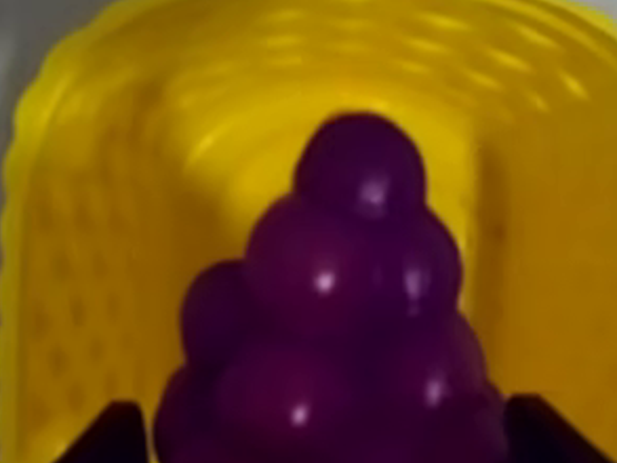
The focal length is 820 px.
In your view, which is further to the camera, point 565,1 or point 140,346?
point 140,346

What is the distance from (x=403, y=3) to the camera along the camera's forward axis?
235 mm

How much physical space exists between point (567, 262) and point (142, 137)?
0.508ft

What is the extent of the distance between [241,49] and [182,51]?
24mm

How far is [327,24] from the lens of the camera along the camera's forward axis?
10.14 inches

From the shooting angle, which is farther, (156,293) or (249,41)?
(156,293)

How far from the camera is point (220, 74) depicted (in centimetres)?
28.7

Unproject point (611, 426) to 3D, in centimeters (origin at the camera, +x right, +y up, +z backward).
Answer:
(9.4, -6.0, -23.5)

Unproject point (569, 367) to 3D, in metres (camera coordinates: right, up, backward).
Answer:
(0.089, -0.046, -0.265)

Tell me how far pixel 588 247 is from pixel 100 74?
0.163 metres

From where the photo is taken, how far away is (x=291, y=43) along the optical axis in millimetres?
271

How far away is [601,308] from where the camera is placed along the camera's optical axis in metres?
0.248

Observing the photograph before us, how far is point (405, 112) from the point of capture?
314mm

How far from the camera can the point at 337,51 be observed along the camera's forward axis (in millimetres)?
283

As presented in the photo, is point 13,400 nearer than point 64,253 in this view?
Yes

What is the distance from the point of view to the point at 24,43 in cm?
33.0

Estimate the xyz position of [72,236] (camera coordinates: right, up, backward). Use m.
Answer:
(-0.073, -0.001, -0.247)

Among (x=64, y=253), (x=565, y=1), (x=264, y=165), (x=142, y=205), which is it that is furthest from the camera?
(x=264, y=165)

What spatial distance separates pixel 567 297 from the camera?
27.0 cm

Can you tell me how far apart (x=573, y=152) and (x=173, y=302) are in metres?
0.162

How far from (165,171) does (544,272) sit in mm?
147

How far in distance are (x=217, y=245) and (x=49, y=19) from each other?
0.403 feet

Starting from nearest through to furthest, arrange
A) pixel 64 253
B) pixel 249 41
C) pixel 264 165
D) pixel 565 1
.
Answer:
pixel 565 1 < pixel 64 253 < pixel 249 41 < pixel 264 165
